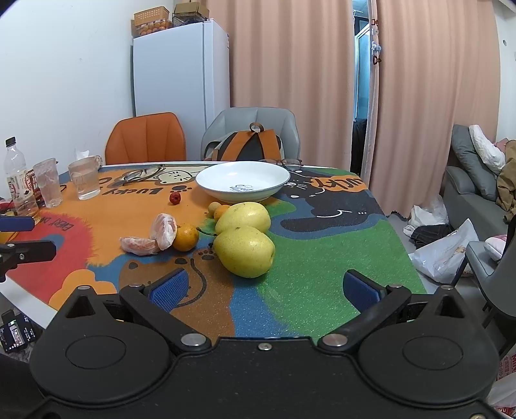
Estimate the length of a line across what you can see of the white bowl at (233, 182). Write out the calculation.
Physical span ≈ 19.0 cm
Edge pixels: (199, 184), (289, 178)
Apparent span = √((289 − 199)² + (184 − 178)²) = 90 px
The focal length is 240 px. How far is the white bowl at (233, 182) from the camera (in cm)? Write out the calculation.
Distance from the camera = focal length × physical span ÷ apparent span = 240 × 19.0 ÷ 90 = 50.7 cm
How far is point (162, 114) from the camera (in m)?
1.210
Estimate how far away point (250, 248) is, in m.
0.265
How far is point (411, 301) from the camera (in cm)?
7.8
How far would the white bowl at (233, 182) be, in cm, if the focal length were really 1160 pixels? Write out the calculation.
Distance from the camera = focal length × physical span ÷ apparent span = 1160 × 19.0 ÷ 90 = 244.9 cm
